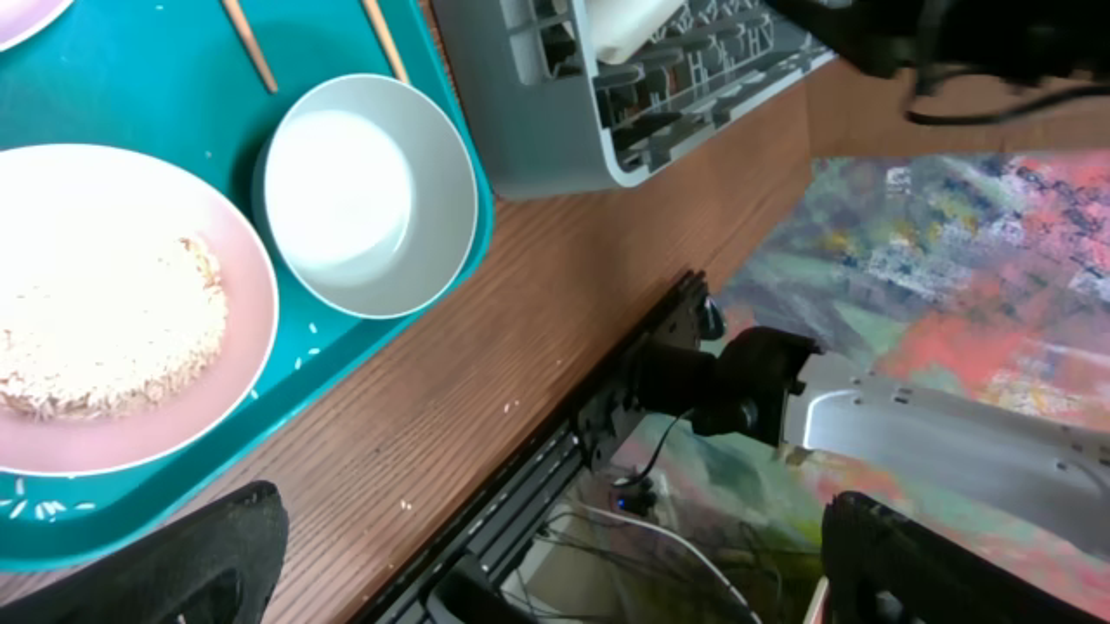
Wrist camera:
For the teal serving tray at (132,78) versus the bowl at (365,174), closer to the camera is the teal serving tray.
The vector from the teal serving tray at (132,78) to the bowl at (365,174) has a length of 11 cm.
The bowl at (365,174) is approximately 12 cm in width.
